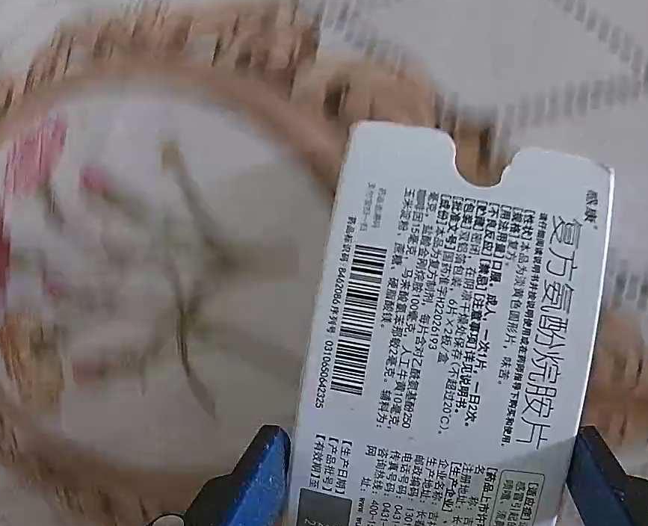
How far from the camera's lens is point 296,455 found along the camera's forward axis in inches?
3.75

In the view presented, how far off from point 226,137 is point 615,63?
5.95 inches

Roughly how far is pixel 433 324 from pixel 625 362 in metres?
0.088

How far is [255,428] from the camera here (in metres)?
0.167

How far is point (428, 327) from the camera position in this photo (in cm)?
9.2

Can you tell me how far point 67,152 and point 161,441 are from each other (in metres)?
0.148

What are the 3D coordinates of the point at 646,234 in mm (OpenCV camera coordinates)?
(108, -13, 129)

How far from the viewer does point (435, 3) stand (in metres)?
0.156

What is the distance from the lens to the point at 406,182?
9.7 cm

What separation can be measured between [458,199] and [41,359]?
0.721 ft

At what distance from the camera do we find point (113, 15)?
20.8 centimetres

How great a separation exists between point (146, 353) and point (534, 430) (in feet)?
0.508

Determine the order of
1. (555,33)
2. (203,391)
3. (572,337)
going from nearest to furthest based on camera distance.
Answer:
1. (572,337)
2. (555,33)
3. (203,391)

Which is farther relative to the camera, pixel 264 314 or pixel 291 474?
pixel 264 314

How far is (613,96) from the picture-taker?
13.4 centimetres

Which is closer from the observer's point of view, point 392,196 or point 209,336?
point 392,196

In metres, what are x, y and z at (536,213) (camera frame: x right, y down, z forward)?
(0.044, -0.011, 0.090)

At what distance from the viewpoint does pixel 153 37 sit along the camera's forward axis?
19.6 centimetres

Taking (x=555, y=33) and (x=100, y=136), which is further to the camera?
(x=100, y=136)

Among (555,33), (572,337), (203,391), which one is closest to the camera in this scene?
(572,337)

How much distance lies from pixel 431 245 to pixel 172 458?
14.9cm

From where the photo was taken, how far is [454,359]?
0.090 meters

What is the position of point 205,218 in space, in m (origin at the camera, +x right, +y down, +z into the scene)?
(-0.047, -0.018, 0.177)
